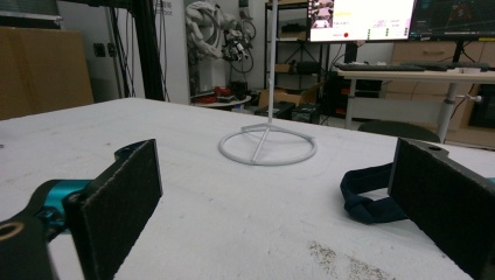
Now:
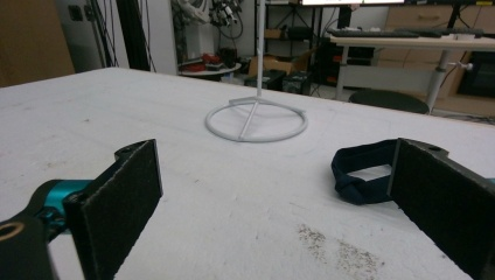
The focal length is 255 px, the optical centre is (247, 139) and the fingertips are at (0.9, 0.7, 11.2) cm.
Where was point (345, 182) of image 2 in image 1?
[354, 201]
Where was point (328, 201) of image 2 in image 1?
[338, 220]
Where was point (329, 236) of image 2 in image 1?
[340, 252]
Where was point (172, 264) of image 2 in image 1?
[188, 274]
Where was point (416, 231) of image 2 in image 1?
[425, 250]
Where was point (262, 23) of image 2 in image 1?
[273, 58]
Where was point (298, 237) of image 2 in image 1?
[309, 253]
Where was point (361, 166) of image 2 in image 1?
[369, 187]
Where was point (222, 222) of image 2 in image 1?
[235, 237]
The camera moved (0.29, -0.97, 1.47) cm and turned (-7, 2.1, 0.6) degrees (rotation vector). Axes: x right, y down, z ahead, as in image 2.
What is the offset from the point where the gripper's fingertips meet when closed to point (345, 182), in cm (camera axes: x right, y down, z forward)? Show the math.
Same point in image 1: (354, 201)
Lens distortion: small
With the camera's turn undone = (354, 201) rotated by (7, -2.1, -0.6) degrees = (341, 167)
Disparity in y = 167 - 182 = -15 px
Pixels from centre = 167 - 139 = 28 px
Depth = (focal length * move down - pixels from centre * move ahead) / disparity = (255 * (-0.97) - 28 * 1.47) / (-15) = (-247.35 - 41.16) / (-15) = -288.51 / (-15) = 19.2 cm
Right of the camera = (x - centre x) * depth / focal length = (345 - 247) * 19.2 / 255 = 7.4 cm
Down from the camera = (y - centre y) * depth / focal length = (182 - 139) * 19.2 / 255 = 3.2 cm
From the fingertips = (right, down, depth) - fingertips = (7.4, 3.2, 19.2) - (0.9, 0.7, 11.2) = (6.5, 2.5, 8.0) cm
Is that point where the fingertips would close? no
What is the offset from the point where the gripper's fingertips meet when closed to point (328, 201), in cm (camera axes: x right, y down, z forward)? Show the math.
Same point in image 1: (338, 220)
Lens distortion: small
With the camera's turn undone = (338, 220) rotated by (7, -2.1, -0.6) degrees = (326, 185)
Disparity in y = 185 - 201 = -16 px
Pixels from centre = 185 - 139 = 46 px
Depth = (focal length * move down - pixels from centre * move ahead) / disparity = (255 * (-0.97) - 46 * 1.47) / (-16) = (-247.35 - 67.62) / (-16) = -314.97 / (-16) = 19.7 cm
Right of the camera = (x - centre x) * depth / focal length = (328 - 247) * 19.7 / 255 = 6.3 cm
Down from the camera = (y - centre y) * depth / focal length = (201 - 139) * 19.7 / 255 = 4.8 cm
From the fingertips = (right, down, depth) - fingertips = (6.3, 4.8, 19.7) - (0.9, 0.7, 11.2) = (5.4, 4.1, 8.5) cm
Is that point where the fingertips would close? no
